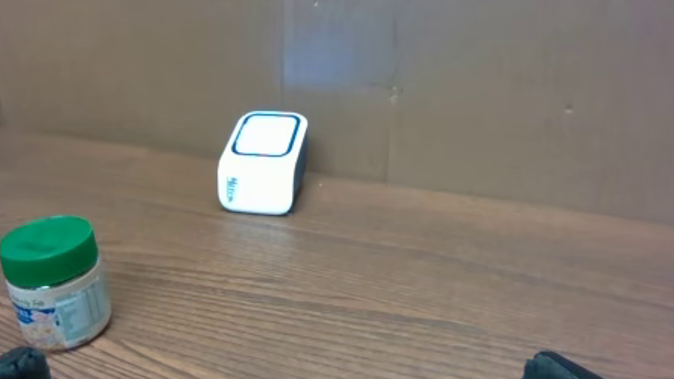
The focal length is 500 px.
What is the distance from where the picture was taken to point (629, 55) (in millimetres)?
525

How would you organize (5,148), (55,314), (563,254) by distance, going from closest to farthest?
1. (55,314)
2. (563,254)
3. (5,148)

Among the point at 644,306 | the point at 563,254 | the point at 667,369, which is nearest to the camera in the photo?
the point at 667,369

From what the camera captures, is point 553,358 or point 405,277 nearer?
point 553,358

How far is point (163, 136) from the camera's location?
770 mm

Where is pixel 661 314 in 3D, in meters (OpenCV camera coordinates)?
(0.263, 0.102, 0.427)

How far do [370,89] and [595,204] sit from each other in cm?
29.3

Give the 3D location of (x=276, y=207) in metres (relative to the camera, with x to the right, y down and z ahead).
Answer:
(-0.071, 0.021, 0.564)

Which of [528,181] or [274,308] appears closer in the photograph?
[274,308]

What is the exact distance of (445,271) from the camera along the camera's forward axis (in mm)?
476

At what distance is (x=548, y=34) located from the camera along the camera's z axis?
541 millimetres

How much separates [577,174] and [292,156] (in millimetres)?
323

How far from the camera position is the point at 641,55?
1.712 ft

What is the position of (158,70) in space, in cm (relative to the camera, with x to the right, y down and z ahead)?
(-27.0, -18.0, 72.4)

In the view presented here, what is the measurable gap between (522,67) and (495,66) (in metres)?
0.028

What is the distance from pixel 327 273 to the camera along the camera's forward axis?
466mm

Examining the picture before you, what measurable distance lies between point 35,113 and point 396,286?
2.498 ft

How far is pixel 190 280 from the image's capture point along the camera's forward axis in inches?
17.63

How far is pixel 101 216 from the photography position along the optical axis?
559 mm

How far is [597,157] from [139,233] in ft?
1.677

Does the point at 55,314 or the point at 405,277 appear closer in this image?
the point at 55,314

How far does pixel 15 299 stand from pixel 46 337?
0.121 feet

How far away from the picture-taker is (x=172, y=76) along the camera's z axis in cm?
72.1
